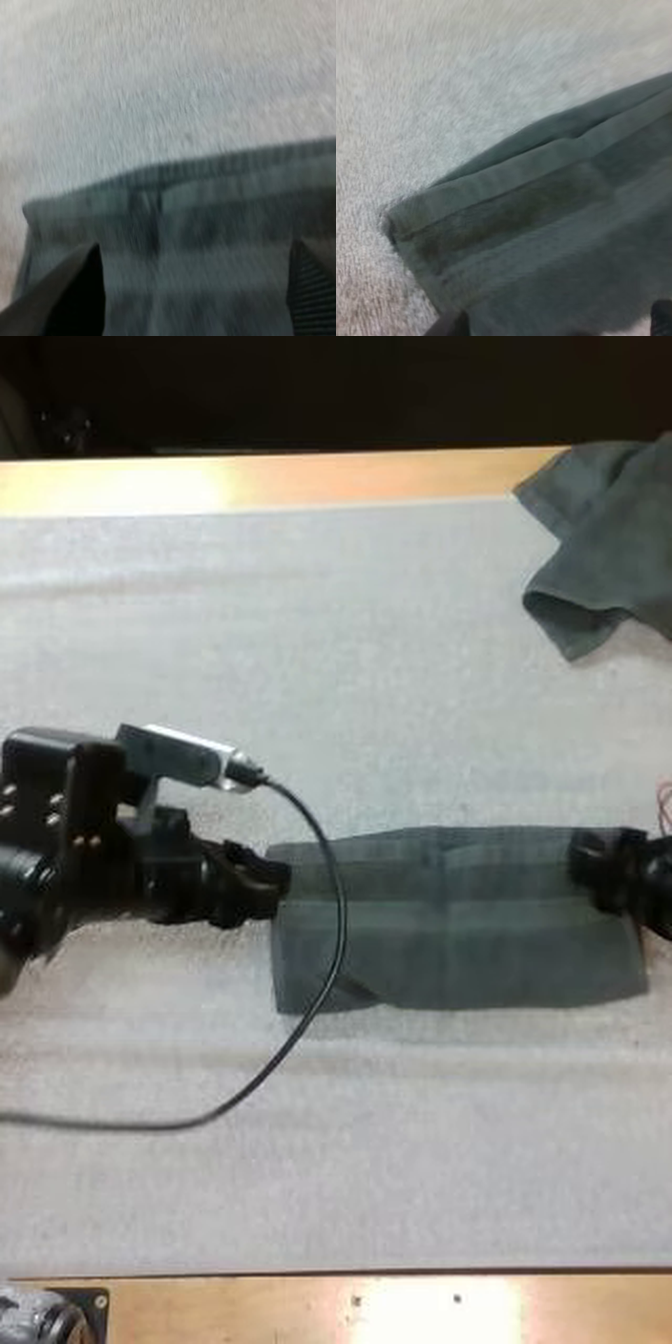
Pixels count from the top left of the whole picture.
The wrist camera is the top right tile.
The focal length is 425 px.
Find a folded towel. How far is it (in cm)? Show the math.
Pixel: (590, 230)
Endpoints: (529, 125), (643, 315)
Span in the image = sqrt((643 - 529)**2 + (315 - 125)**2) = 222 px
Physical span ~ 13.0 cm
Distance from the camera = focal length * physical span / span in the image = 425 * 13.0 / 222 = 24.9 cm
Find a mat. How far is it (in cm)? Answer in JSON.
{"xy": [414, 84], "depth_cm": 24.6}
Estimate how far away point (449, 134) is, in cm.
24.7
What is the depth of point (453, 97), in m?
0.25
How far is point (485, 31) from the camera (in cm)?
27.5
